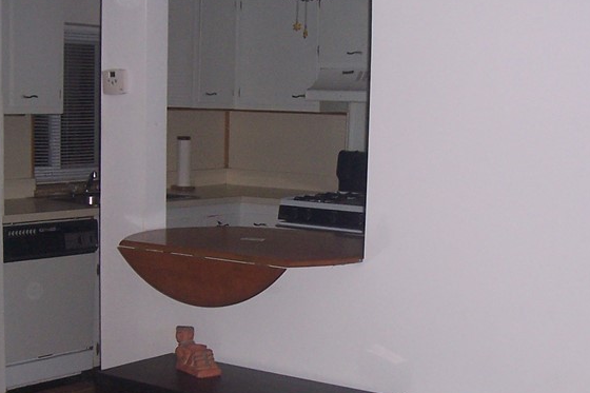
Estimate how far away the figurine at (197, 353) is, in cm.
390.4
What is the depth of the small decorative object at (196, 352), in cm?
390.4
